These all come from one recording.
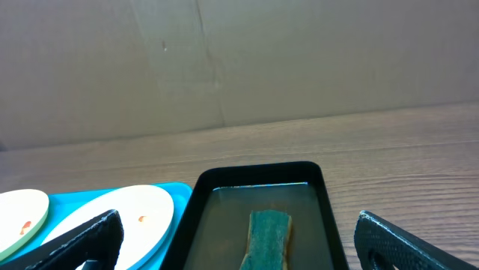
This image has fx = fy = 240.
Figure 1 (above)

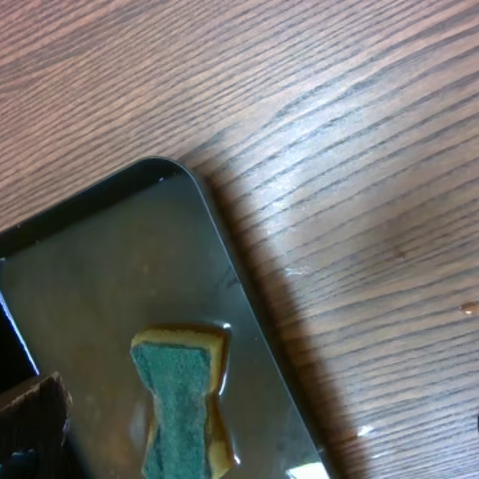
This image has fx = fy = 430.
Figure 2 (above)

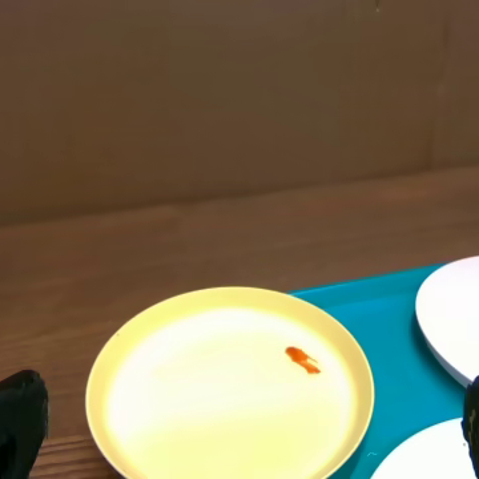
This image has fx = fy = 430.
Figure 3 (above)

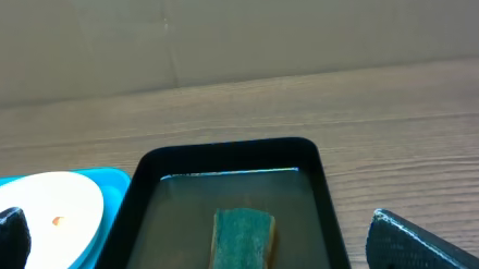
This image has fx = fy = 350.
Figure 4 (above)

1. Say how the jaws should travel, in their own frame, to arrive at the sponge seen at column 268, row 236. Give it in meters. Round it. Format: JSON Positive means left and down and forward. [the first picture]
{"left_m": -0.04, "down_m": 0.15, "forward_m": 0.13}
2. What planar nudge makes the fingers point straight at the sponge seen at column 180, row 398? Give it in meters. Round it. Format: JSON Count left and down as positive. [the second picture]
{"left_m": 0.05, "down_m": 0.12}
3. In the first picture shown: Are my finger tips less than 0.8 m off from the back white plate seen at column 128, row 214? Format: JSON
{"answer": true}
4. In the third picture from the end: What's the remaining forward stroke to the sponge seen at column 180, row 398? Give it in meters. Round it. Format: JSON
{"answer_m": 0.12}
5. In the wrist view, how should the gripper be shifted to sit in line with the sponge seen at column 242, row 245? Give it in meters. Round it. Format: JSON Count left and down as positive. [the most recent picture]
{"left_m": -0.04, "down_m": 0.15}
